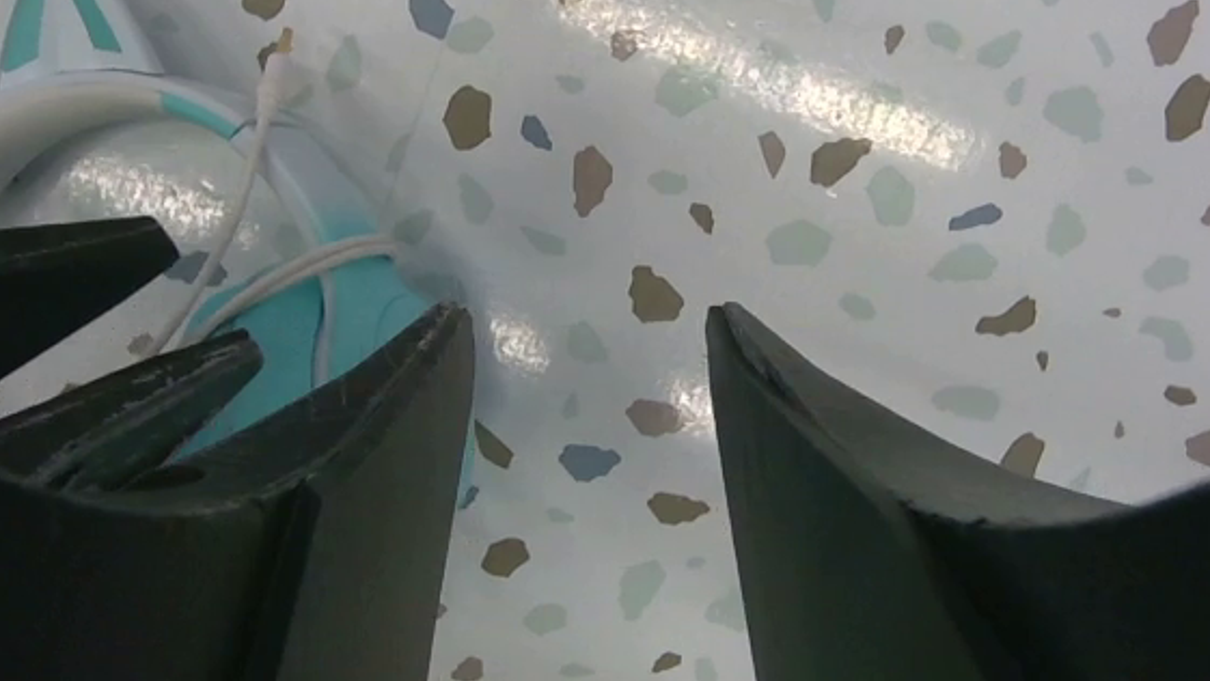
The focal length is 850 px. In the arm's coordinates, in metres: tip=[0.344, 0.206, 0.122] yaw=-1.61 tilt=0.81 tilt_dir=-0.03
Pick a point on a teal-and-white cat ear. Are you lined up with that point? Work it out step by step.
Teal-and-white cat ear: at (67, 22)
Going straight down, the gripper lands at: (594, 253)
Gap right in the picture ≈ -0.139 m
Gap up in the picture ≈ 0.066 m
Picture right, in the arm's axes = (cos(yaw), sin(yaw)) = (cos(-1.61), sin(-1.61)) = (-0.039, -0.999)
Picture up, in the arm's axes = (-sin(yaw), cos(yaw)) = (0.999, -0.039)
Move = gap right × picture right + gap up × picture up = -0.139 × (-0.039, -0.999) + 0.066 × (0.999, -0.039) = (0.071, 0.136) m
New position = tip + move = (0.344, 0.206) + (0.071, 0.136) = (0.415, 0.342) m
Length of the move = √(0.071² + 0.136²) = 0.153 m
Lined up (within 0.02 m)? 0.153 ≥ 0.02, so no
